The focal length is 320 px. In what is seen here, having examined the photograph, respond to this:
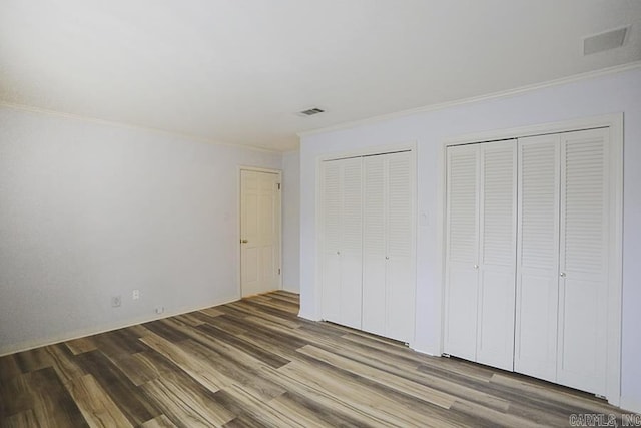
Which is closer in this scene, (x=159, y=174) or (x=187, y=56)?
(x=187, y=56)

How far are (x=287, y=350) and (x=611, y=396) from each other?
2.66 metres

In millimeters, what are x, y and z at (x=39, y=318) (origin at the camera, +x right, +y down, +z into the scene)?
(-2916, 1081, 3340)

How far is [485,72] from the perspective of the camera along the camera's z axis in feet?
7.93

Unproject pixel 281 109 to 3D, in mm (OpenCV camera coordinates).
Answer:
(-396, -1070, 3307)

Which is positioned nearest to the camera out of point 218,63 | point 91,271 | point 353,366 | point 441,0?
point 441,0

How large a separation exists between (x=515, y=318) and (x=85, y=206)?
14.8 feet

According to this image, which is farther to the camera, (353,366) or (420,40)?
(353,366)

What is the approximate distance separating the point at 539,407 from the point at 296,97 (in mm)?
3133

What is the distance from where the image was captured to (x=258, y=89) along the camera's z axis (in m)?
2.75

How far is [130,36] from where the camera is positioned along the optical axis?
193 cm

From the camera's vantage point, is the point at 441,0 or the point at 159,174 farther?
the point at 159,174

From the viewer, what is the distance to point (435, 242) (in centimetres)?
321

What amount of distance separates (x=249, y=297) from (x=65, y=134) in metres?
3.29

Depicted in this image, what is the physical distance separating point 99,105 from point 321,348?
332cm

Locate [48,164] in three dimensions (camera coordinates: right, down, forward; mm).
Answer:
(-2847, -514, 3369)

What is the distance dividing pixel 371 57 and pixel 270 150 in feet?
11.8

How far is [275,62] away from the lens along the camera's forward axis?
2.26 m

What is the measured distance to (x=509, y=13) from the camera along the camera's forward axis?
1692mm

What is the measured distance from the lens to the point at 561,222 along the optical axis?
260cm

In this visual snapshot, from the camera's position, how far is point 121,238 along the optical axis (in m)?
3.90

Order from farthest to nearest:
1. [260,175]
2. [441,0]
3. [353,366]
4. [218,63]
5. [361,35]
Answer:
[260,175] → [353,366] → [218,63] → [361,35] → [441,0]

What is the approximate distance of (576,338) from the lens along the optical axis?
2541 millimetres
